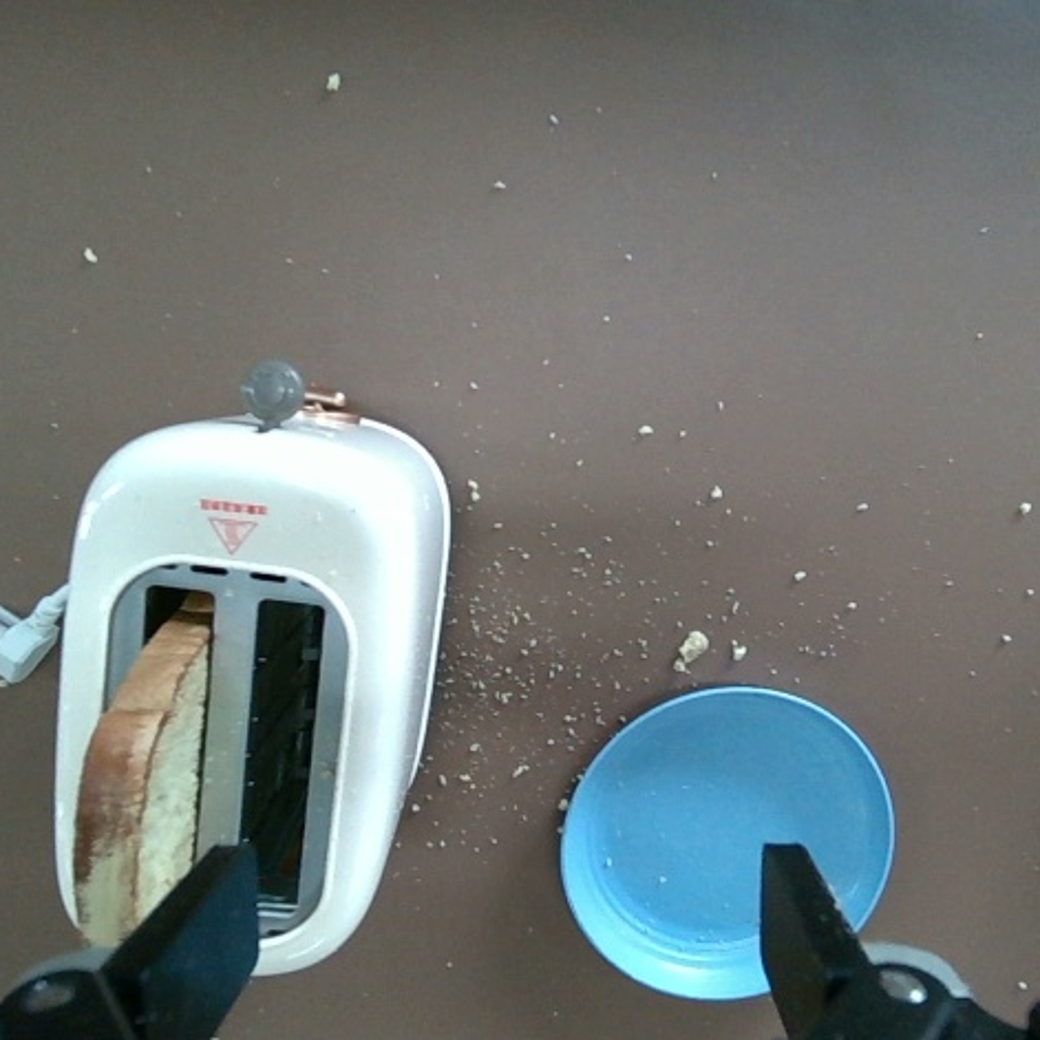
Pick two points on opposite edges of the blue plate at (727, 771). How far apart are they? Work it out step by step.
True size ≈ 19.6 cm
Edges: (588, 934), (862, 743)
Size in pixels = √((862 - 588)² + (934 - 743)²) = 334 px
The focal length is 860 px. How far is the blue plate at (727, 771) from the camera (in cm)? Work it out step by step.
Distance from the camera = focal length × true size / size in pixels = 860 × 19.6 / 334 = 50.5 cm
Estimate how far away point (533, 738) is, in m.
0.504
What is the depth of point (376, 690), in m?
0.328
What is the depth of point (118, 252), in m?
0.444
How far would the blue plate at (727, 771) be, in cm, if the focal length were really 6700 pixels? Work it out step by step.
Distance from the camera = focal length × true size / size in pixels = 6700 × 19.6 / 334 = 393.2 cm
